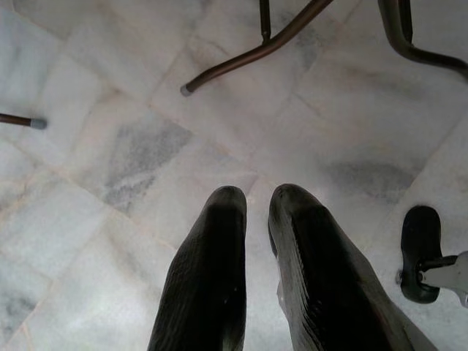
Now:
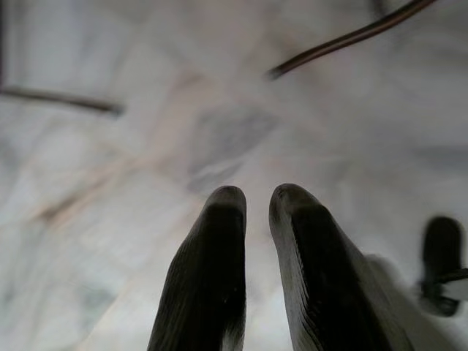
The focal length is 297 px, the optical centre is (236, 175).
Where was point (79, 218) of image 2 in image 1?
[3, 227]
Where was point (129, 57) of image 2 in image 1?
[53, 72]
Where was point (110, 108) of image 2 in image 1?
[34, 122]
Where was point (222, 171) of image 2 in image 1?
[135, 183]
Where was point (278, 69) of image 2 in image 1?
[189, 84]
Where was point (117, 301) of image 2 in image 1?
[37, 307]
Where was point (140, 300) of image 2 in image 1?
[59, 305]
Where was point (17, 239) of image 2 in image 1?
out of view
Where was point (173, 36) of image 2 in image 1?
[96, 53]
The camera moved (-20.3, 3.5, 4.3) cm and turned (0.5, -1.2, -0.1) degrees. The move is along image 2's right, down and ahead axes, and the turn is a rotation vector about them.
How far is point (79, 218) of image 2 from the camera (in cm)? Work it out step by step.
Match in image 1: (3, 227)
Lens distortion: small
Corrected for the turn = (3, 227) rotated by (-0.5, 1.2, 0.1) degrees = (12, 228)
Parallax in x = 12 - 79 = -67 px
Pixels from centre = 12 - 236 = -224 px
Depth = (focal length · move right - pixels from centre · move ahead) / parallax = (297 · (-20.3) - (-224) · 4.3) / (-67) = (-6029.1 - (-963.2)) / (-67) = -5065.9 / (-67) = 75.6 cm
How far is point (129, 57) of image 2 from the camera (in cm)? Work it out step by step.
Match in image 1: (53, 72)
Lens distortion: small
Corrected for the turn = (53, 72) rotated by (-0.5, 1.2, 0.1) degrees = (62, 76)
Parallax in x = 62 - 129 = -67 px
Pixels from centre = 62 - 236 = -174 px
Depth = (focal length · move right - pixels from centre · move ahead) / parallax = (297 · (-20.3) - (-174) · 4.3) / (-67) = (-6029.1 - (-748.2)) / (-67) = -5280.9 / (-67) = 78.8 cm
